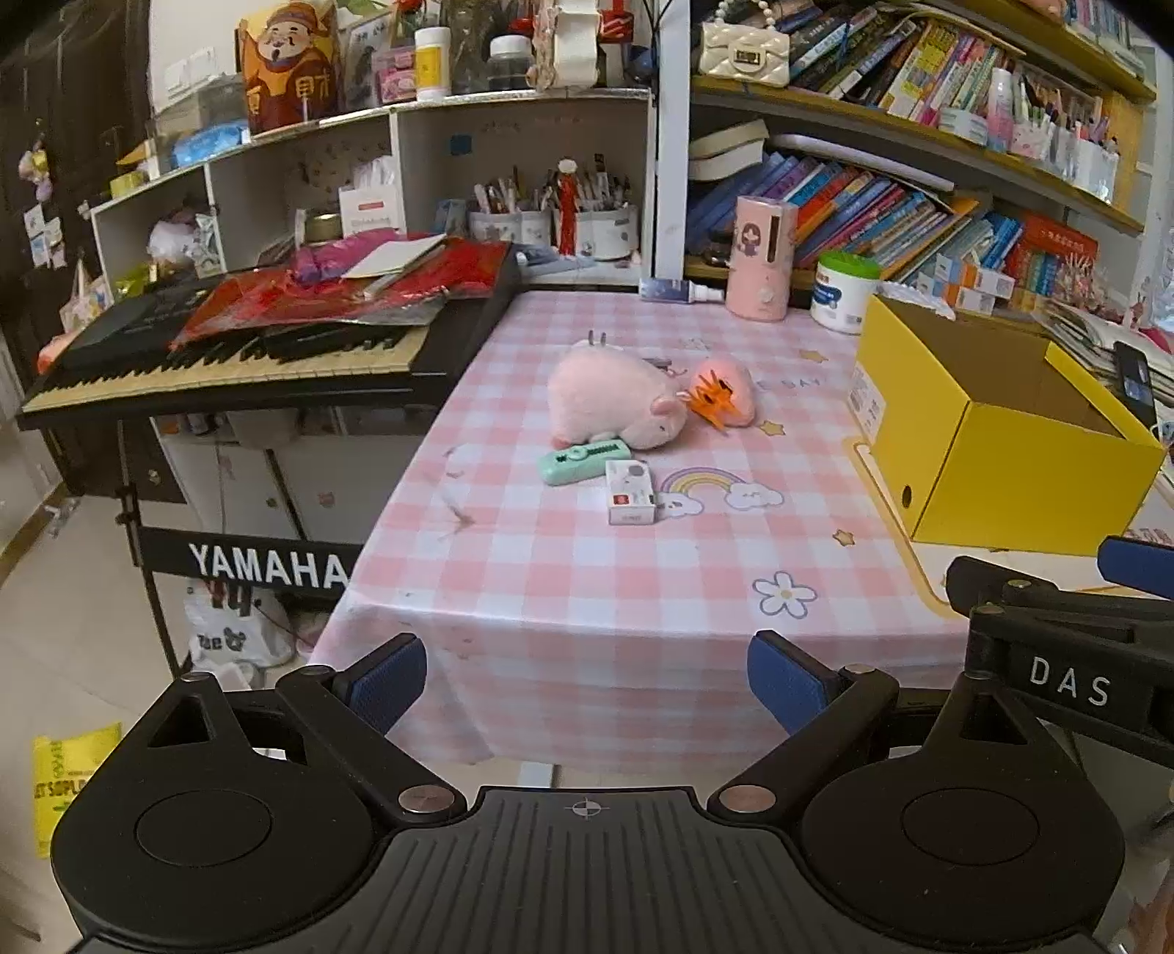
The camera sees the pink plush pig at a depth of 16 in.
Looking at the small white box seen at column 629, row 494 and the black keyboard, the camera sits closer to the small white box.
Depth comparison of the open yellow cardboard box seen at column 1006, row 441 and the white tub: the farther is the white tub.
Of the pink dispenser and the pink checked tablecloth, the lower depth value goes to the pink checked tablecloth.
